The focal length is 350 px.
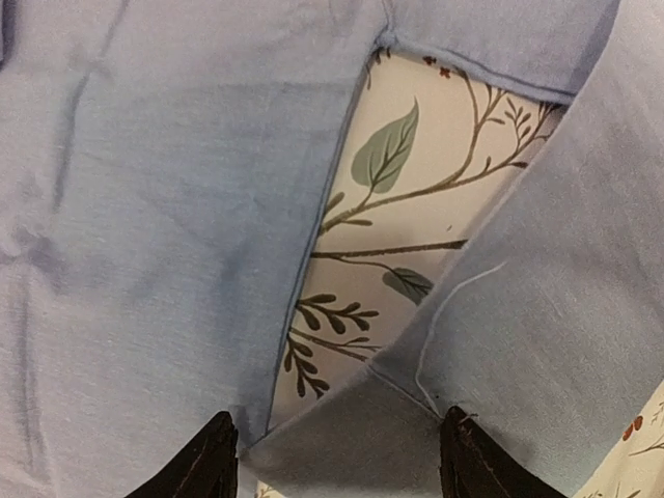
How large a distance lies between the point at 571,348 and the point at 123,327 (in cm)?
14.8

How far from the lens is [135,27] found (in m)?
0.100

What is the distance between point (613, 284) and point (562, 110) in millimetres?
66

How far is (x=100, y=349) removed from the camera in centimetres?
9.5

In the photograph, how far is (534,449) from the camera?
0.098 metres

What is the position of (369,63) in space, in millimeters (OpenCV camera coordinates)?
(11, -59, 103)

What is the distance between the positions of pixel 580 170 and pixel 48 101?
199 mm

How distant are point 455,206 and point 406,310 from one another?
1.37 inches

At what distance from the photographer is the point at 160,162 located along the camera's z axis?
9.9 centimetres

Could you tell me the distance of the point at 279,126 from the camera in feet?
0.335

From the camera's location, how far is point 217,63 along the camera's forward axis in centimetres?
10.2

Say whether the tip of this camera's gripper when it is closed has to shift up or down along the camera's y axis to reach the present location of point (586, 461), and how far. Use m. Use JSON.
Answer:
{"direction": "down", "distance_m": 0.034}

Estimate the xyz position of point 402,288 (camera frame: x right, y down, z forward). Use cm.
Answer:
(2.0, 1.2, 10.2)

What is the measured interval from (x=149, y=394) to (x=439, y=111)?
0.129m

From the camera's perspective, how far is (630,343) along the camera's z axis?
9.9 cm

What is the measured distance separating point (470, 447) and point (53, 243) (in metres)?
0.139

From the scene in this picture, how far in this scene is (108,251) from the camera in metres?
0.096

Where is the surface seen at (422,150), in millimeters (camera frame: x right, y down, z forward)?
(27, -29, 103)

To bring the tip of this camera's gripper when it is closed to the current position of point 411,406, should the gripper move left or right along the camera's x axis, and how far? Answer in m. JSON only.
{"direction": "right", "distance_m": 0.022}

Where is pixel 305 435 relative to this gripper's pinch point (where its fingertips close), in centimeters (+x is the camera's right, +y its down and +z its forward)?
(-1.0, 0.6, 0.6)

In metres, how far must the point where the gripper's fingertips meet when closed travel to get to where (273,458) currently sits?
0.026

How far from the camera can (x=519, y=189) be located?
10.2 centimetres
